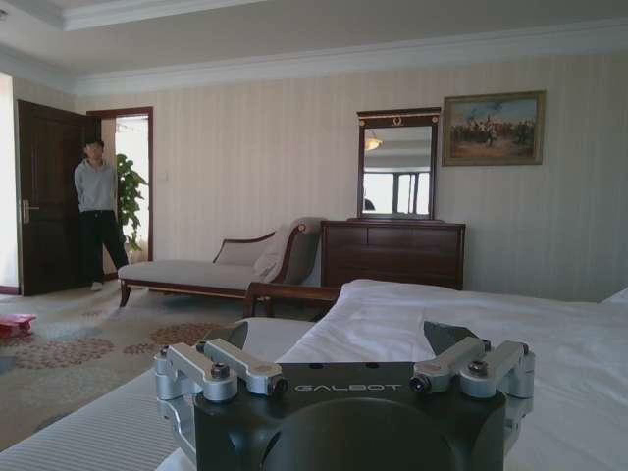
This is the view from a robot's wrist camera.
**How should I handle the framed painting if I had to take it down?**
Lift it by the frame with both hands.

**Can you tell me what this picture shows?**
It shows a bedroom with a white-covered bed, a chaise longue, wooden furniture and a person standing by an open door, with a robot gripper in the foreground.

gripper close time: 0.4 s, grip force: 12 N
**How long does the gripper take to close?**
The gripper takes 0.4 s to close.

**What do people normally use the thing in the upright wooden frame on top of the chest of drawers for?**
It is a mirror, used for looking at your own reflection.

**Give me the range from the camera to the spot at pixel x=346, y=254. [m] Just the number.**
3.26

